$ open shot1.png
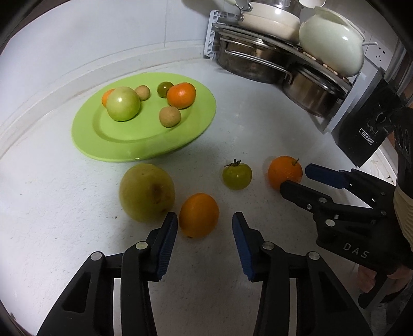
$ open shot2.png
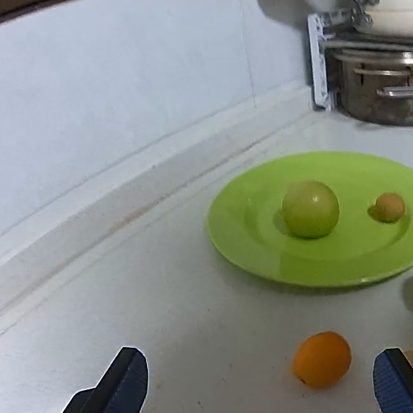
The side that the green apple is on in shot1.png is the left.
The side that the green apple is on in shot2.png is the right.
